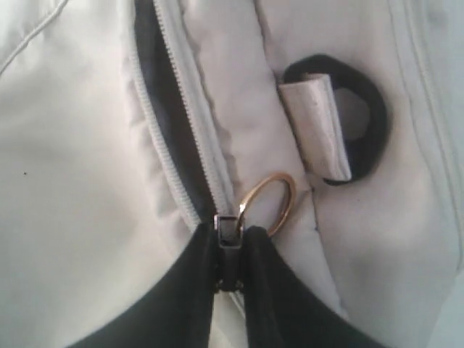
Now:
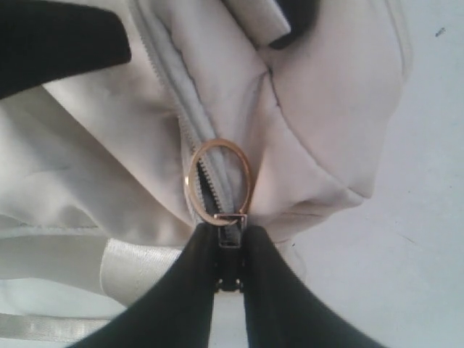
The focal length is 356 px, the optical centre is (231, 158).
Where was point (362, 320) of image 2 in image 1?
out of view
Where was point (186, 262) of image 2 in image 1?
on the gripper
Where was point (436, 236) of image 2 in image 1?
out of view
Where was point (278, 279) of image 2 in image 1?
on the gripper
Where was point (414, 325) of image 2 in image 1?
out of view
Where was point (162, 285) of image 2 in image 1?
on the gripper
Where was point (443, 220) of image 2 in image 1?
out of view
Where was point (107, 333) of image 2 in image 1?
on the gripper
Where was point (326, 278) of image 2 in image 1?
out of view
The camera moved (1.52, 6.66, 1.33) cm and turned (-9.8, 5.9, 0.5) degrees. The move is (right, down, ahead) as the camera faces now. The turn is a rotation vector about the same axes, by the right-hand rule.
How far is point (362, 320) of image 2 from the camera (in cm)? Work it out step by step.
Match in image 1: out of view, so can't triangulate
Depth ≈ 26.8 cm
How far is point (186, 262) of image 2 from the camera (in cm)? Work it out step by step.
Match in image 1: it moves with the camera, so can't triangulate
Depth ≈ 9.0 cm
